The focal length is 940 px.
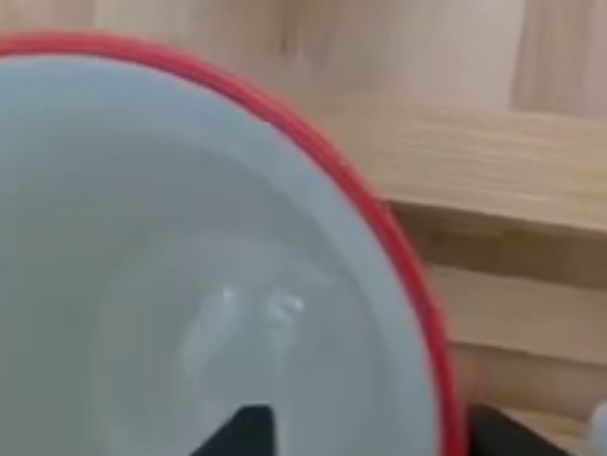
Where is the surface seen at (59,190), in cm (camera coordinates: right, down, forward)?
(-3.1, -0.5, 11.9)

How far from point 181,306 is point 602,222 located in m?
0.075

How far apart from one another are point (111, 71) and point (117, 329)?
0.060 meters

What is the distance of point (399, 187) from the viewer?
0.559 ft

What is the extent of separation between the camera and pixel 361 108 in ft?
0.565

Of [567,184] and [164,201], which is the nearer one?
[164,201]

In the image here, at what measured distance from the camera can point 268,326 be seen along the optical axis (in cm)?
14.7

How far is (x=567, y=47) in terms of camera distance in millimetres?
194

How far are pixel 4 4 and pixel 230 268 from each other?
10.1cm

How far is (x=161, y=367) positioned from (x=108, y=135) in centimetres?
5.2

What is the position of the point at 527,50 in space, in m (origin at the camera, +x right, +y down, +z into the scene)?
(0.045, -0.036, 0.195)

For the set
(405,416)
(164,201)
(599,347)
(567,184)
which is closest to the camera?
(405,416)

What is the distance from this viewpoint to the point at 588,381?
18.8 cm

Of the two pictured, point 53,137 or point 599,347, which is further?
point 599,347

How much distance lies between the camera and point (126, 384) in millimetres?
148

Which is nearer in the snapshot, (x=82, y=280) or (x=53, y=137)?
(x=53, y=137)

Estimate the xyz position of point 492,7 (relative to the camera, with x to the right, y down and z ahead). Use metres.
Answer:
(0.038, -0.045, 0.196)

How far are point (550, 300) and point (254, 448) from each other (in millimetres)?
112

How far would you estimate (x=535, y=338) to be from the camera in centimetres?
19.0

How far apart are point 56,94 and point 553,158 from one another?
97mm

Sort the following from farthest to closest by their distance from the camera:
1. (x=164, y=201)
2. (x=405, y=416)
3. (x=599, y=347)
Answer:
(x=599, y=347)
(x=164, y=201)
(x=405, y=416)

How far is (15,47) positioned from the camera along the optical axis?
0.095m

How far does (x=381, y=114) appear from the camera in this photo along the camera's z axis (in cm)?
17.2
